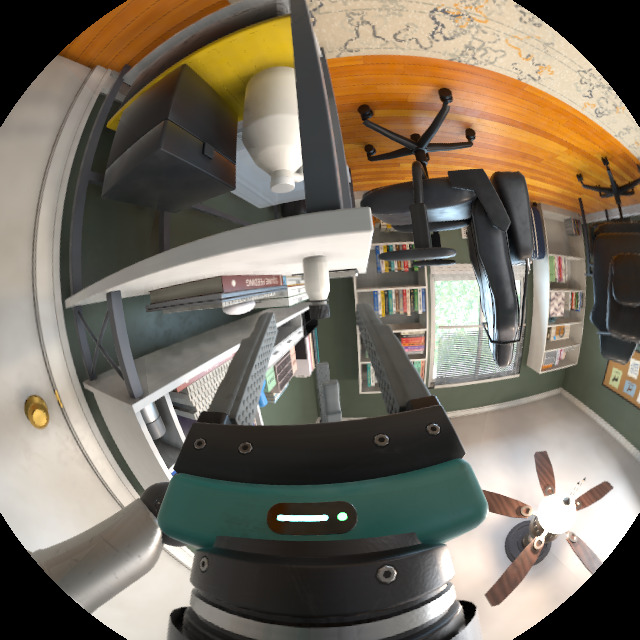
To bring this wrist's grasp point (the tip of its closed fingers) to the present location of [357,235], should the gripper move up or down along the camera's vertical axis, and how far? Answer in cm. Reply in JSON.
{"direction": "up", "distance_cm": 5.5}

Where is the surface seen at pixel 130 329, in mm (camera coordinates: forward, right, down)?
(468, -525, 26)

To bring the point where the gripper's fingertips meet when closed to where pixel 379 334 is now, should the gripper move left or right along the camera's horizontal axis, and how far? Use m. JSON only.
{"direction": "right", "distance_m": 0.035}

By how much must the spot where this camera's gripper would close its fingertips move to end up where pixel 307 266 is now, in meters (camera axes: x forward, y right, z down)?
(0.076, -0.011, -0.058)

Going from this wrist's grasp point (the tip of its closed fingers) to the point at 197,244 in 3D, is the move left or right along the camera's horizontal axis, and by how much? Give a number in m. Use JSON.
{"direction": "left", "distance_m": 0.097}

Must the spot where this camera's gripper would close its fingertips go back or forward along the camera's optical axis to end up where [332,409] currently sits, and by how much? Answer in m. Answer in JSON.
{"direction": "forward", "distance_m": 0.076}

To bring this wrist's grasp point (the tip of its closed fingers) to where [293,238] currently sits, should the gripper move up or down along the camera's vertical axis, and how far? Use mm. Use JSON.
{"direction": "up", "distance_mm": 53}

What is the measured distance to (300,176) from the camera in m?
0.378

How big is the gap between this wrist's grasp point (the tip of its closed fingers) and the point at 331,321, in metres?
2.094

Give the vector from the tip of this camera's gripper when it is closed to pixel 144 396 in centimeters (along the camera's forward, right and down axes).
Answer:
(9.1, -26.8, 12.0)

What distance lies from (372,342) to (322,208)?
0.101 m

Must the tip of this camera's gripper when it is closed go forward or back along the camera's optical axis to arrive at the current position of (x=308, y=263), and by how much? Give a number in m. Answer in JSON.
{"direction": "forward", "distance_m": 0.074}

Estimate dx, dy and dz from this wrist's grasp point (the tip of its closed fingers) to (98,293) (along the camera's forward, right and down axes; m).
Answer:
(0.039, -0.311, -0.036)

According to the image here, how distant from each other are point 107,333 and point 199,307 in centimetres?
31.1

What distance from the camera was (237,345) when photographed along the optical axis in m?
0.543

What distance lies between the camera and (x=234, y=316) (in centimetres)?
102.2

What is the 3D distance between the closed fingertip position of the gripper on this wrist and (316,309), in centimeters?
8.5

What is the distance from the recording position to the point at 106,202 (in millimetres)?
345

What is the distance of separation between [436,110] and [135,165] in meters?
1.125

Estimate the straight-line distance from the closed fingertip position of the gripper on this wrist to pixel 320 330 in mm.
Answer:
2133
